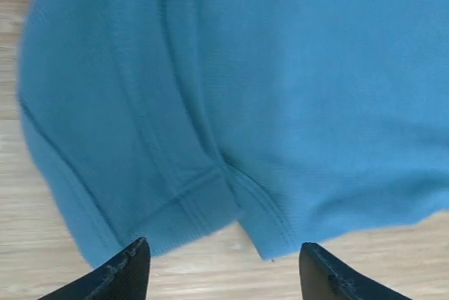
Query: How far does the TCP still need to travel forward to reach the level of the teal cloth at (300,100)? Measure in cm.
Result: The teal cloth at (300,100): 6.7 cm.
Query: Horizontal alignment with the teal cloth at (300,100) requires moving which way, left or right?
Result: Should be right.
